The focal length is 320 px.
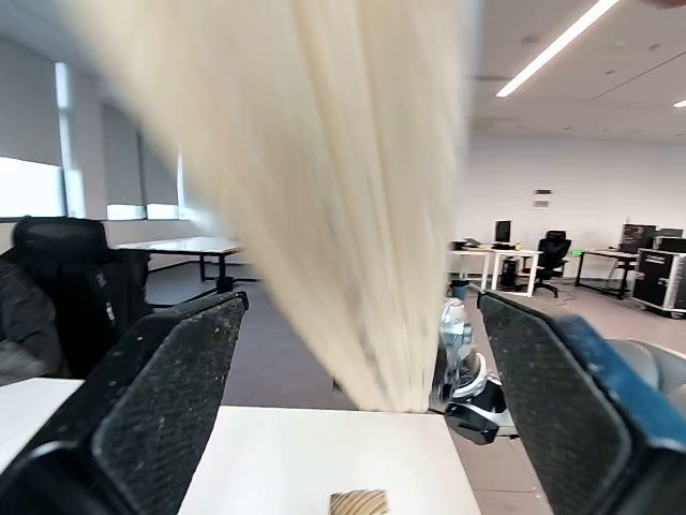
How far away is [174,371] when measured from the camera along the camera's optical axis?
0.208ft

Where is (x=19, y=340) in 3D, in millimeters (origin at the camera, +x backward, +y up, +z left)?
(-801, -157, 827)

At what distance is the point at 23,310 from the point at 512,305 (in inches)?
45.72

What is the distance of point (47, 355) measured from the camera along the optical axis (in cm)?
82.7

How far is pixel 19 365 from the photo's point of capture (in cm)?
77.8

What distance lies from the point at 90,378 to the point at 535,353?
85 mm

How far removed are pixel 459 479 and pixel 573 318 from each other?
1.845 ft

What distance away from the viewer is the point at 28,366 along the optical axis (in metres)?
0.791

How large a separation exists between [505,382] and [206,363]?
0.248 ft

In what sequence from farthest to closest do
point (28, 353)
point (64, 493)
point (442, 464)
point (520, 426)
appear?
point (28, 353)
point (442, 464)
point (520, 426)
point (64, 493)

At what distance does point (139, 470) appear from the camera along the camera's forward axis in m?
0.053

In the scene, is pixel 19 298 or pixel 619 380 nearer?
pixel 619 380

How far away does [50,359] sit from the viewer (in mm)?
833

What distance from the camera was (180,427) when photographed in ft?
0.212

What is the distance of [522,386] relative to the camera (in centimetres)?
7.5

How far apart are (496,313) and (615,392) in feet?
0.129

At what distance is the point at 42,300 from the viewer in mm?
877

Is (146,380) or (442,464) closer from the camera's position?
(146,380)

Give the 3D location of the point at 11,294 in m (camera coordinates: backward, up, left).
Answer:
(-0.828, -0.044, 0.878)

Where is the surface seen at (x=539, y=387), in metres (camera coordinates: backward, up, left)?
(-0.068, -0.023, -0.039)

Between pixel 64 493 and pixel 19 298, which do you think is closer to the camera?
pixel 64 493

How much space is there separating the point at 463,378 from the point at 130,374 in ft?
1.100

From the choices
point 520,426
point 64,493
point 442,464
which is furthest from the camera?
point 442,464
